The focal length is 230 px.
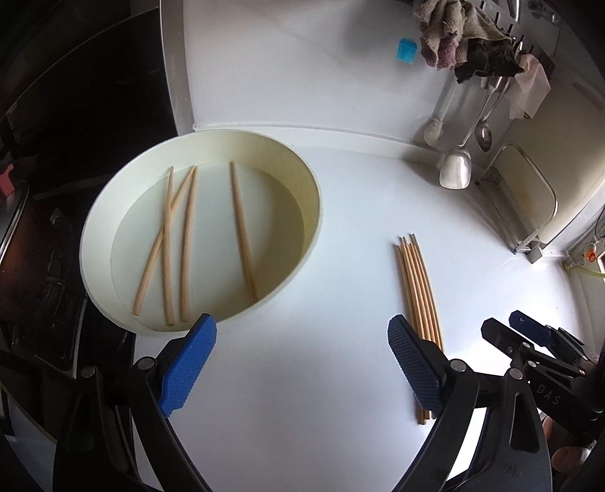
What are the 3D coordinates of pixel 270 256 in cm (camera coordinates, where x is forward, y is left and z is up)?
(25.6, 3.5, -0.4)

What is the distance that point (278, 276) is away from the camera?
0.799ft

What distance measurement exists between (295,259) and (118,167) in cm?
39.4

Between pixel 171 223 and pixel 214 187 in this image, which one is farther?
pixel 214 187

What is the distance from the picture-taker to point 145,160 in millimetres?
263

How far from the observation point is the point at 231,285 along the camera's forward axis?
0.232 meters

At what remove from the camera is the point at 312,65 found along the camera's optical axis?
29.3 centimetres

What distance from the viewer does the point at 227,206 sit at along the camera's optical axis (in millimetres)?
286

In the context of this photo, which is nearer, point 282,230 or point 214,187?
point 282,230

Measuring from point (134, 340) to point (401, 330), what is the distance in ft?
0.895

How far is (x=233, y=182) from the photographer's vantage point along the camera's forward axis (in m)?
0.312

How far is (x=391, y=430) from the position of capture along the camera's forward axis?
0.185 m

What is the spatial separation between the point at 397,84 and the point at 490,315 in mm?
427

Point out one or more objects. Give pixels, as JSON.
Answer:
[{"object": "cream round basin", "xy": [95, 212]}, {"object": "dark stove", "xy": [76, 95]}]

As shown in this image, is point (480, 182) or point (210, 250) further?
point (480, 182)

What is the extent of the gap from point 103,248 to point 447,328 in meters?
0.463

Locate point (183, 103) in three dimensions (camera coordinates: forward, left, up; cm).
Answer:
(29.5, 20.1, 25.3)

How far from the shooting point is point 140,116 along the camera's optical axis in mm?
253
